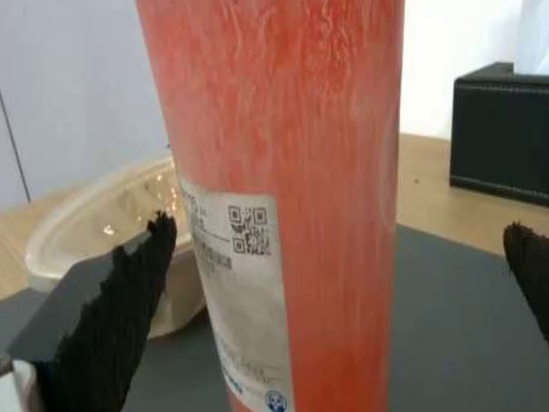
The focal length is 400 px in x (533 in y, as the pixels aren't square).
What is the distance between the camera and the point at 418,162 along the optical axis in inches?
21.21

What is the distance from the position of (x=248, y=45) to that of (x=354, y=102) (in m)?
0.027

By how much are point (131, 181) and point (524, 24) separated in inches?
16.92

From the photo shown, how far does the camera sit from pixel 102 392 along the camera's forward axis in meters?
0.084

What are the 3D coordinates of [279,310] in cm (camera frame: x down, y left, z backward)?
(2.2, -0.2, -11.1)

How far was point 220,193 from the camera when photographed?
0.105 metres

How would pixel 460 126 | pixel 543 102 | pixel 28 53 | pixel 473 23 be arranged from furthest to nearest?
pixel 28 53 → pixel 473 23 → pixel 460 126 → pixel 543 102

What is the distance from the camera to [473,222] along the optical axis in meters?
0.381

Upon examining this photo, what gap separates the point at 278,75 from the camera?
0.089 meters

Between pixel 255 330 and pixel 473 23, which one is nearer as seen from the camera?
pixel 255 330

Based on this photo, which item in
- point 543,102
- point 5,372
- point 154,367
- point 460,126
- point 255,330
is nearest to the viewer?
point 5,372

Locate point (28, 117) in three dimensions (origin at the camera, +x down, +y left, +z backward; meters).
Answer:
(-0.149, 0.554, -0.940)

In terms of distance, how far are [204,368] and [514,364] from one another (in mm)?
201

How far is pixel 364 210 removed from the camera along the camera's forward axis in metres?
0.105

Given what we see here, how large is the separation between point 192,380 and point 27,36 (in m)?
0.896

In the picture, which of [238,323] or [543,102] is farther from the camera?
[543,102]

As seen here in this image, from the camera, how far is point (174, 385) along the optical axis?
260mm

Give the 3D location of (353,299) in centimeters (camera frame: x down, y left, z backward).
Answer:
(2.0, -2.3, -11.2)

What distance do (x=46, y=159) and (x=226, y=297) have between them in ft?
3.297

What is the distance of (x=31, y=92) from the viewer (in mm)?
937

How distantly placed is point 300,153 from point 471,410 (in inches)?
7.07

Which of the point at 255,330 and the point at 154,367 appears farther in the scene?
the point at 154,367

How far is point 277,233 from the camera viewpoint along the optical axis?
0.336ft
